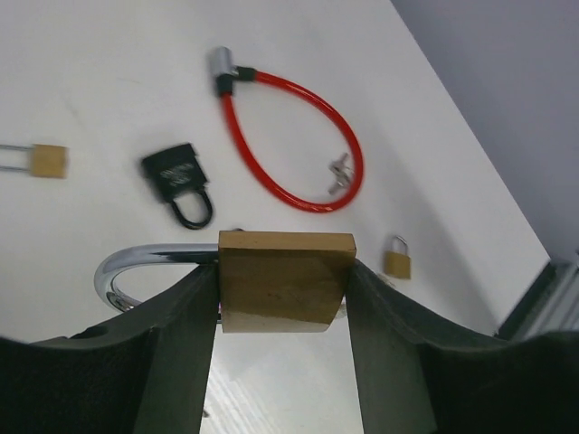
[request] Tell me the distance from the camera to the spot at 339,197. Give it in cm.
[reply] 46.3
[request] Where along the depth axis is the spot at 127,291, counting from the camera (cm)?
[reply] 32.6
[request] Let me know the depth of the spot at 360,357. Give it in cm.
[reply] 11.7
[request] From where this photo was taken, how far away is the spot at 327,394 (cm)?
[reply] 38.3
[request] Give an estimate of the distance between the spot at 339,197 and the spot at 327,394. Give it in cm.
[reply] 23.7
